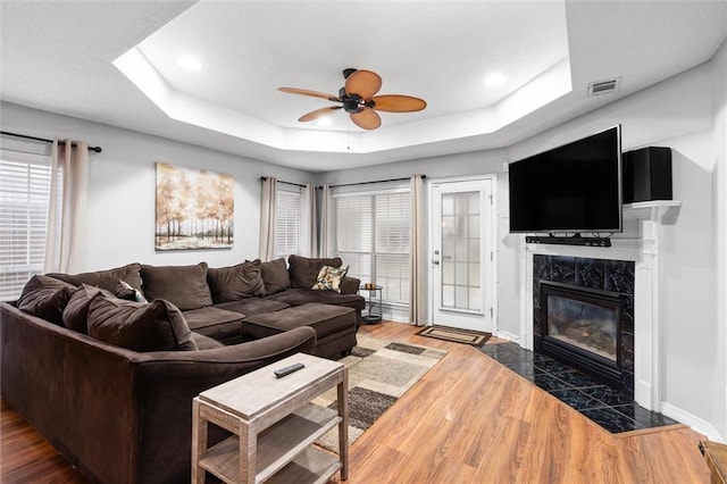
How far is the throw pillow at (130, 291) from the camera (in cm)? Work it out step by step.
Edges: (116, 286), (148, 302)
Real size ≈ 23.7 cm
Size in the image = sqrt((148 - 116)^2 + (302 - 286)^2) = 36 px
Focal length ≈ 340 px
Depth = focal length * real size / size in the image = 340 * 23.7 / 36 = 223.8 cm
